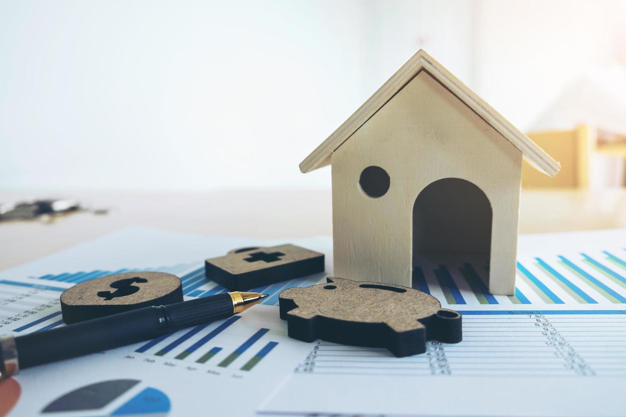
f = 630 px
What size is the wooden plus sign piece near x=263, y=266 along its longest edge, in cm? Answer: About 5.6 cm.
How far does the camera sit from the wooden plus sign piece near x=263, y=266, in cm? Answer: About 28.8 cm.
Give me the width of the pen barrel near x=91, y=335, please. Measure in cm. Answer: About 1.1 cm.
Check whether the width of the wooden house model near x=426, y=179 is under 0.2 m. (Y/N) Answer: Y.
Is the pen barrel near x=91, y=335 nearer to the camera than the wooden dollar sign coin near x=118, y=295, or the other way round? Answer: The pen barrel.
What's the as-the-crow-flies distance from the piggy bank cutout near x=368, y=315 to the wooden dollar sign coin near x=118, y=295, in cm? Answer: About 10.5 cm.
